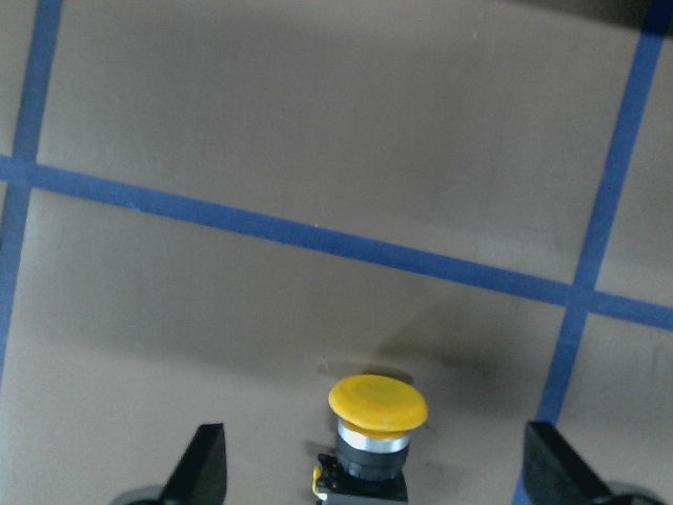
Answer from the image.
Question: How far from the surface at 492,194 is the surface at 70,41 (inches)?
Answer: 7.2

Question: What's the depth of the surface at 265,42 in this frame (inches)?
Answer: 7.7

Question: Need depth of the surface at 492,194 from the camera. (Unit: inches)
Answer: 8.0

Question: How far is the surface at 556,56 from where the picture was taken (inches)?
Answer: 7.8

